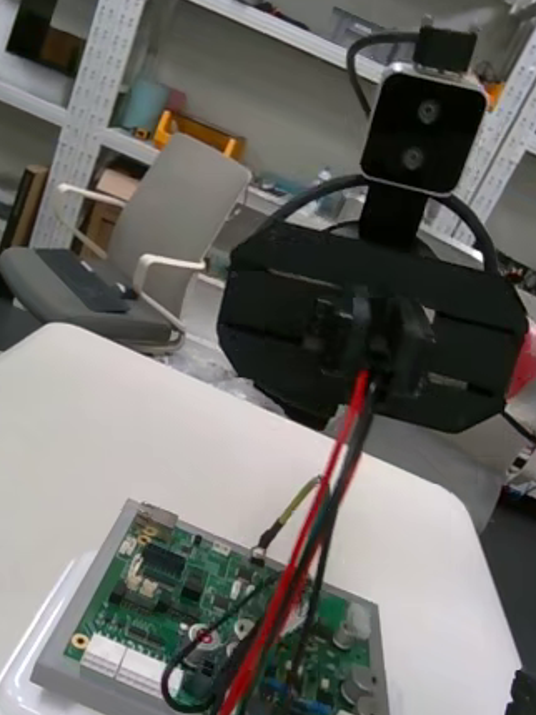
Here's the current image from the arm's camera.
1. distance camera the point at (72, 667)
Reply in plain English.
The point at (72, 667) lies at roughly 30.8 cm from the camera.
2. What's the additional depth of the point at (115, 20) compared with the point at (70, 408)? Reply in plain English.
The depth offset of the point at (115, 20) relative to the point at (70, 408) is 162.1 cm.
3. depth of the point at (203, 461)
Reply in plain English.
From the lens, the point at (203, 461) is about 84.2 cm away.
4. Estimate the true distance between the point at (440, 356) and the point at (235, 607). Reply in plain English.
The segment joining the point at (440, 356) and the point at (235, 607) has a length of 21.2 cm.
5. Please tell me the depth of the point at (32, 175) as seen from the camera. Reply in plain English.
The point at (32, 175) has a depth from the camera of 256.3 cm.
6. What's the camera's distance to the point at (235, 607)? Reply in plain English.
The estimated depth of the point at (235, 607) from the camera is 38.4 cm.
7. From the point at (70, 408), how far is the point at (72, 667)? Reply in plain English.
The vector from the point at (70, 408) to the point at (72, 667) has a length of 54.5 cm.
